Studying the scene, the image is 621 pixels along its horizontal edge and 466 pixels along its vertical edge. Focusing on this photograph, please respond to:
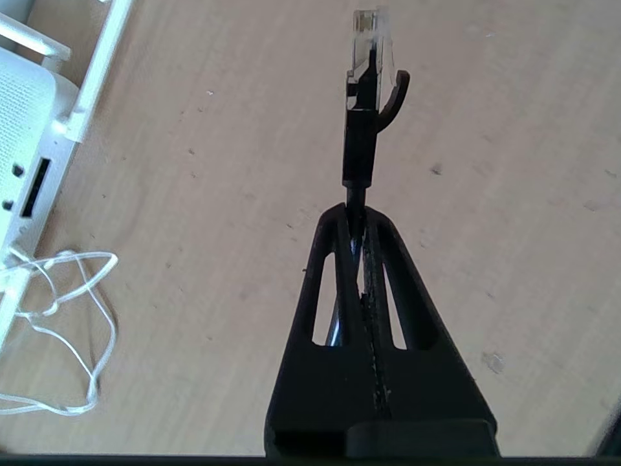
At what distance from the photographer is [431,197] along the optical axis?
27.8cm

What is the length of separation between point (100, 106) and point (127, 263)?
0.140m

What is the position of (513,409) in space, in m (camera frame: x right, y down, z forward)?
(0.128, 0.111, 0.259)

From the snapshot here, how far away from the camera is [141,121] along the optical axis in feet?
1.168

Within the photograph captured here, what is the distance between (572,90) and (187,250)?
11.35 inches

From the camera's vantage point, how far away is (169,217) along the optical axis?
34.2 cm

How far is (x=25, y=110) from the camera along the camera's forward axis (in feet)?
1.186

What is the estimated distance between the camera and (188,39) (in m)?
0.344

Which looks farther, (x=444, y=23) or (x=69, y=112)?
(x=69, y=112)

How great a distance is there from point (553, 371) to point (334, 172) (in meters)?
0.190

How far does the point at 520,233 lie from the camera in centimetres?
26.0

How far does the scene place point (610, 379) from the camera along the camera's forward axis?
0.799 feet

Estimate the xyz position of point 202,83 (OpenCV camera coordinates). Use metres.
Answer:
(-0.086, -0.119, 0.338)

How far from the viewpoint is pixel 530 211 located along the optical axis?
258 millimetres

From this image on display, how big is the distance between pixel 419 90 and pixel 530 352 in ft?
0.601

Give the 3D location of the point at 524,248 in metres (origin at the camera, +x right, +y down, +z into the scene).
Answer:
(0.134, 0.010, 0.259)

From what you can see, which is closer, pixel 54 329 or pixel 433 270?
pixel 433 270

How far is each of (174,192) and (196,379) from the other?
14.9cm

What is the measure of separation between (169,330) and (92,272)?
0.294ft

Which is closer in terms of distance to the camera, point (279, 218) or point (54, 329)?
point (279, 218)

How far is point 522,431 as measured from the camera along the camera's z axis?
257 millimetres
